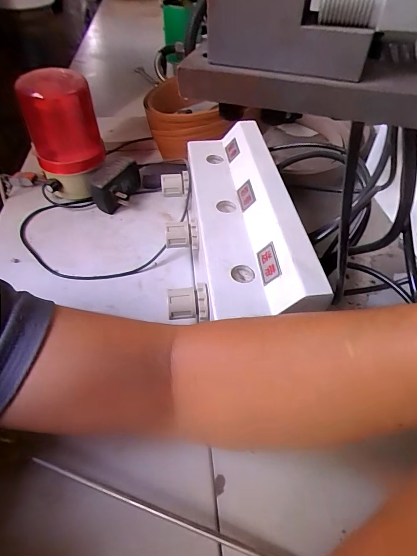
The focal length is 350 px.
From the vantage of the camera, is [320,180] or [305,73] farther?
[320,180]

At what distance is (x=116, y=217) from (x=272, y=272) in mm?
279

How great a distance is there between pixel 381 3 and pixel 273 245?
212 millimetres

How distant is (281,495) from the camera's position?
265 millimetres

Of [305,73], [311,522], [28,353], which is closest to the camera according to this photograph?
[305,73]

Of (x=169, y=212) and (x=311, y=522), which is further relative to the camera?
(x=169, y=212)

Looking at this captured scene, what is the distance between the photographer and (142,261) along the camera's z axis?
0.434m

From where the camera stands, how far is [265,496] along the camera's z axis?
0.872 feet

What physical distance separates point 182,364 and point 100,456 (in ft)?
0.389

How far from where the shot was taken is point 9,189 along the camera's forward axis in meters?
0.533

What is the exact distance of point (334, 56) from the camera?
0.124m

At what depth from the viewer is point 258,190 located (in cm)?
37.4

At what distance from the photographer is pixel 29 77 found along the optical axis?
401mm

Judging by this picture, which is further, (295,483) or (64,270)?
(64,270)

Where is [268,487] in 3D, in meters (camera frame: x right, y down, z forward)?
(0.046, 0.163, 0.270)

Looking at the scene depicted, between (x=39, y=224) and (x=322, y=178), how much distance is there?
0.406 m

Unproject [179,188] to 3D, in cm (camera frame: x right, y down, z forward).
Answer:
(-3.8, -11.6, 45.1)

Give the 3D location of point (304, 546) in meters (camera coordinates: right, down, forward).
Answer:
(0.067, 0.187, 0.242)

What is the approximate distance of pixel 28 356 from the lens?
0.218 m

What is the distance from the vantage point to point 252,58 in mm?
135

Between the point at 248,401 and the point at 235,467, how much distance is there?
0.319 feet

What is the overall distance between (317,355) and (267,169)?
9.74 inches

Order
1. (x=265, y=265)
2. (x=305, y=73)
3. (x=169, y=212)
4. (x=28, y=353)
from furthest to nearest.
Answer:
1. (x=169, y=212)
2. (x=265, y=265)
3. (x=28, y=353)
4. (x=305, y=73)
